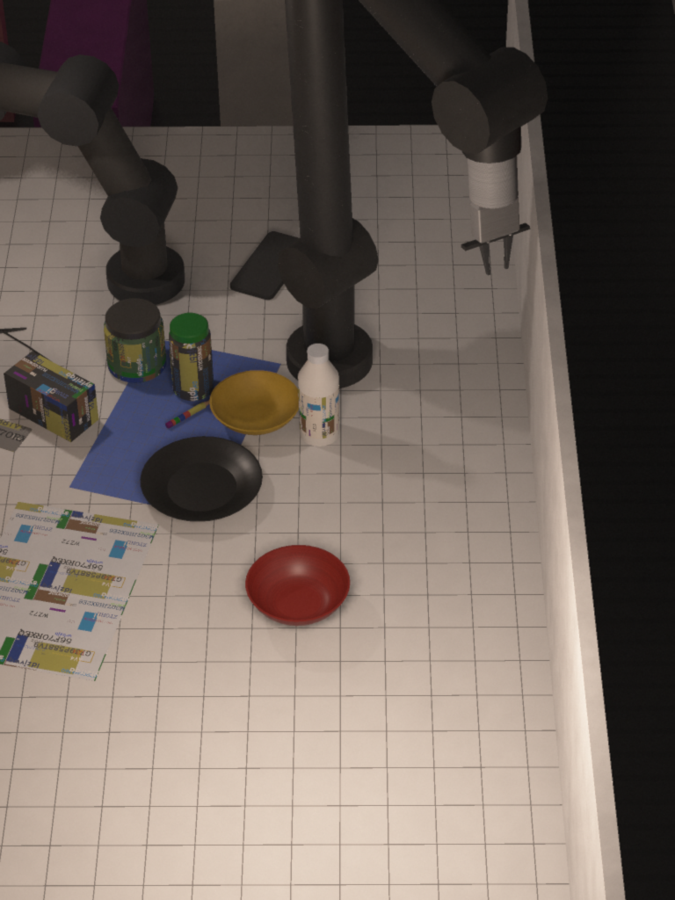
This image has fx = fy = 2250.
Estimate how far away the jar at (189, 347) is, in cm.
351.7
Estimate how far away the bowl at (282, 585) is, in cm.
305.0
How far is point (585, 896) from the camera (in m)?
2.528
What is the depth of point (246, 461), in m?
3.244
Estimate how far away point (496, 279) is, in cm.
356.6
